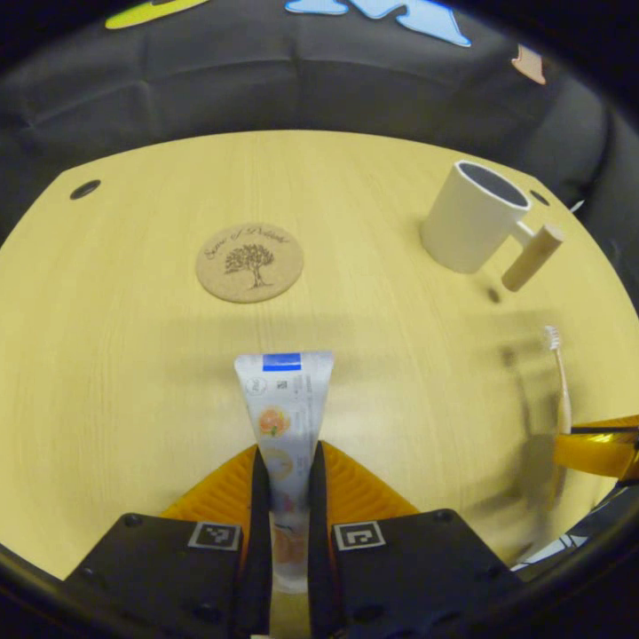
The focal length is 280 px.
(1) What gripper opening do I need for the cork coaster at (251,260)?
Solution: about 10.3 cm
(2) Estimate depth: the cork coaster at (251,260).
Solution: about 25.8 cm
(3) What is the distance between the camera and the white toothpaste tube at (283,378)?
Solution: about 11.1 cm
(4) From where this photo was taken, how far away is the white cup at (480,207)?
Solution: about 18.4 cm
